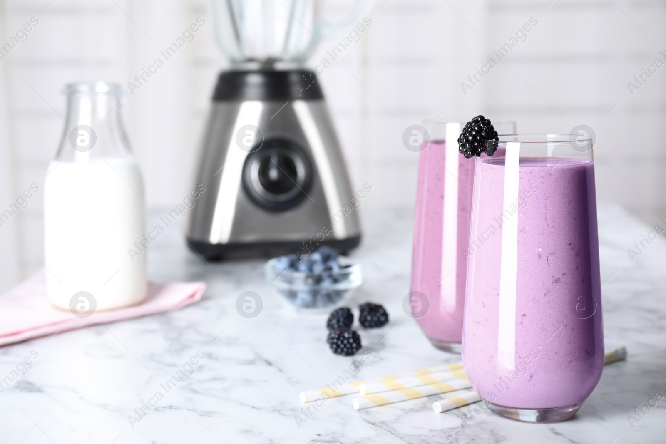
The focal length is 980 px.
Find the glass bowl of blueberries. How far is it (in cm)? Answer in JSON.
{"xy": [314, 278], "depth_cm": 74.5}
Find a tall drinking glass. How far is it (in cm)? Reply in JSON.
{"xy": [534, 278], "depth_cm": 54.2}
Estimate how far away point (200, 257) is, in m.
0.915
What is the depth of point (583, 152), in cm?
54.8
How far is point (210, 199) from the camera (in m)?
0.885
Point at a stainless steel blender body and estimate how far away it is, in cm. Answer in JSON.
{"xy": [271, 171], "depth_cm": 88.4}
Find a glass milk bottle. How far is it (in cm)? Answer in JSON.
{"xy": [94, 207], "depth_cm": 72.0}
